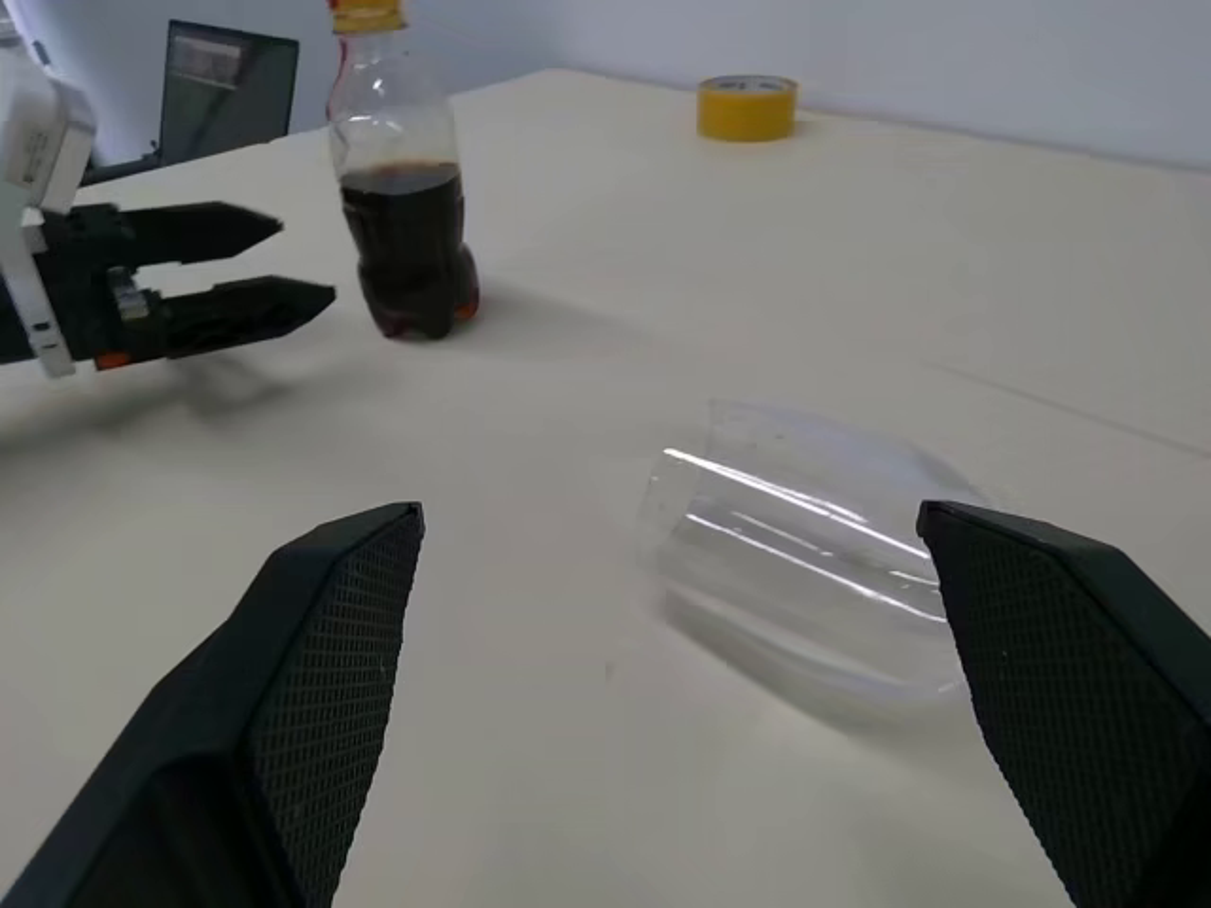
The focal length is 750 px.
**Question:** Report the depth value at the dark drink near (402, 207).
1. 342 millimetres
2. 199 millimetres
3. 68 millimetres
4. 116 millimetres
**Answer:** 1.

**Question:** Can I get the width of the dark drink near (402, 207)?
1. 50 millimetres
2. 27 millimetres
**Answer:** 1.

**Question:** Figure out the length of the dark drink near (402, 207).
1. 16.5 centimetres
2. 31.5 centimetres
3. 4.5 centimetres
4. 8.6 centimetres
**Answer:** 4.

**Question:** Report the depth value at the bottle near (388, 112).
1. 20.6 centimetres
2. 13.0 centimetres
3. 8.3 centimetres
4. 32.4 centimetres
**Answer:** 4.

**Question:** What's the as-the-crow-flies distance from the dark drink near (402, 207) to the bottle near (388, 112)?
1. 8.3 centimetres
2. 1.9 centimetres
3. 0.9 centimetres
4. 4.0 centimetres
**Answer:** 4.

